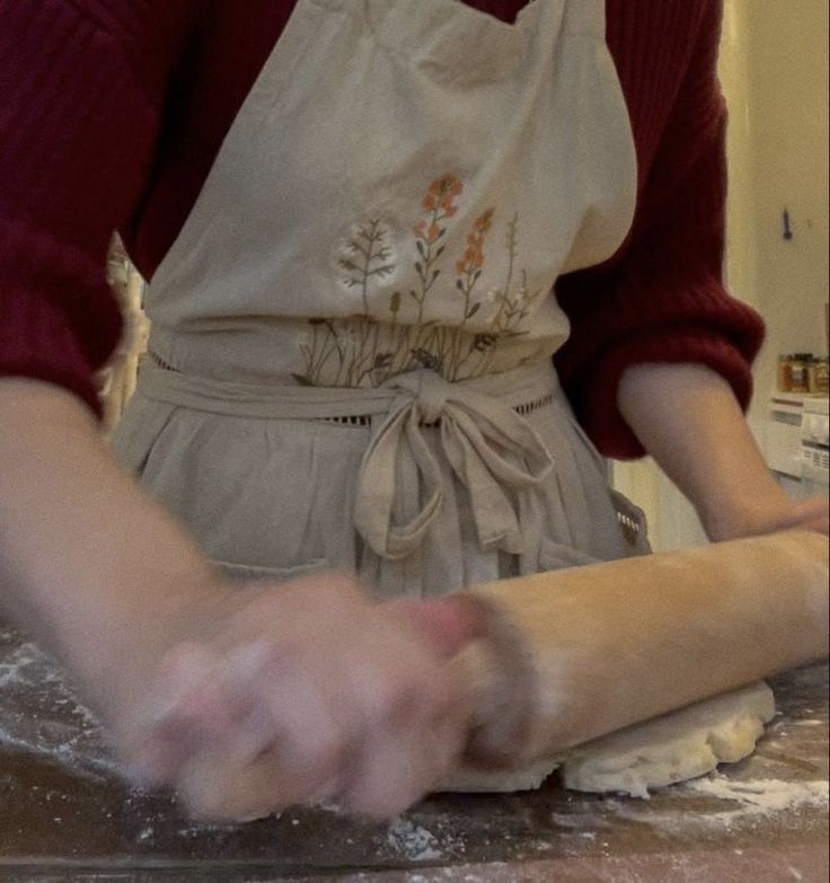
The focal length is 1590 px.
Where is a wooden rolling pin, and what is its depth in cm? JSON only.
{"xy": [639, 638], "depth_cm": 69.9}
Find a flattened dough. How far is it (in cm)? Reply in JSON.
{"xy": [647, 750], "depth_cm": 80.2}
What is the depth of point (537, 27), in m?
0.989
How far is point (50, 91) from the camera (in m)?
0.823
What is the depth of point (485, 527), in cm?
106.1
